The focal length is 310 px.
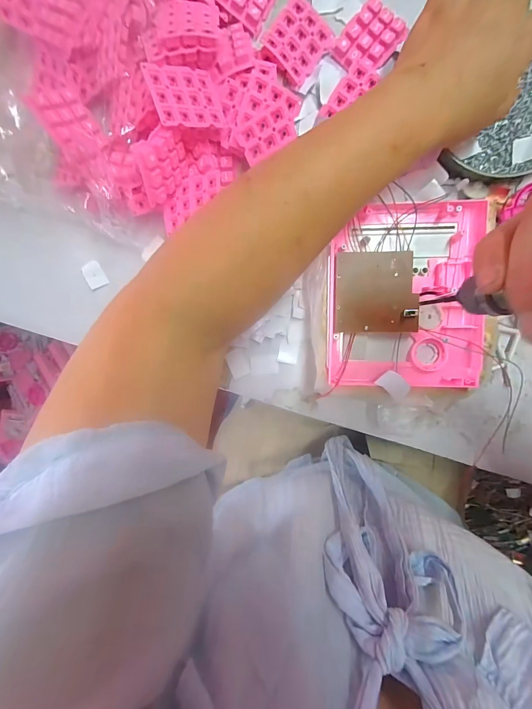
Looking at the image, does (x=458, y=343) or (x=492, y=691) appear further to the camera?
(x=458, y=343)

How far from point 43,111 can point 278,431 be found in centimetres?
39.3

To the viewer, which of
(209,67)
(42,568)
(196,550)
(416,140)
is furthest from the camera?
(209,67)

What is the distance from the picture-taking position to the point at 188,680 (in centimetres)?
12.4

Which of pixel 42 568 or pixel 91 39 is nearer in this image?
pixel 42 568

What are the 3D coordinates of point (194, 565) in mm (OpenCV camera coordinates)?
(-33, 97, 145)

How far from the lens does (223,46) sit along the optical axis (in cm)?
27.8

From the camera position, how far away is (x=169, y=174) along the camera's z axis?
0.273 metres

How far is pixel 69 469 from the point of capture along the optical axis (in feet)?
0.415

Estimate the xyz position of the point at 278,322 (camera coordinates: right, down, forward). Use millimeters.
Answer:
(13, -33, 329)

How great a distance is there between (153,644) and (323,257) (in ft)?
0.931

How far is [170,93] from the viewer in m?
0.257

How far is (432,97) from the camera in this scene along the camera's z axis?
194 millimetres

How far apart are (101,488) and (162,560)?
0.135 ft

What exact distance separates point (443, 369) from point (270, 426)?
0.209m

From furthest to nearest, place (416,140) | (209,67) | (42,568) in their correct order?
(209,67), (416,140), (42,568)

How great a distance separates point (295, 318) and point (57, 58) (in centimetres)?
33.6

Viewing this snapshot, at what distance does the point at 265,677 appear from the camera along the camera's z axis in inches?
5.45

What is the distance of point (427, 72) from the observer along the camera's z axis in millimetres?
205

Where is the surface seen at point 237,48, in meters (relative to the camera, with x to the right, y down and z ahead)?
(-0.025, -0.272, 0.279)

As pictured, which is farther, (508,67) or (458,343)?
(458,343)

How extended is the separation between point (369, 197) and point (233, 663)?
0.875 feet

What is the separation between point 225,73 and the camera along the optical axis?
0.936ft
